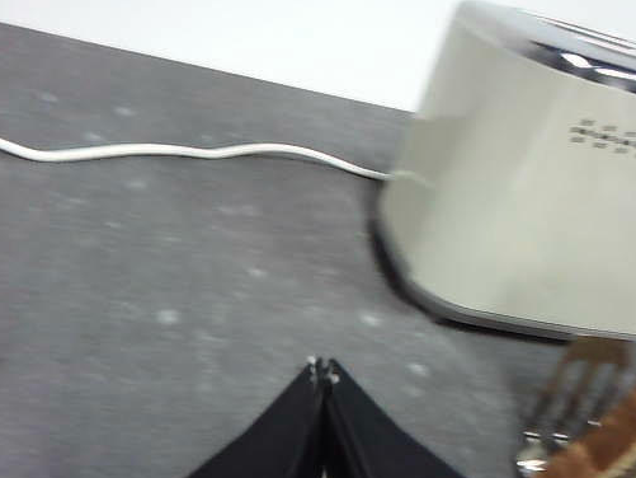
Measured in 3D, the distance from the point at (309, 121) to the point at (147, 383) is 43.0 cm.
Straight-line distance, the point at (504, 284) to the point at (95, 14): 54.7 cm.
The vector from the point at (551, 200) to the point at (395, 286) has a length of 12.2 cm.
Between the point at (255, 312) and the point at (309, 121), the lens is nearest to the point at (255, 312).
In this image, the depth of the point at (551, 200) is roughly 32.1 cm.
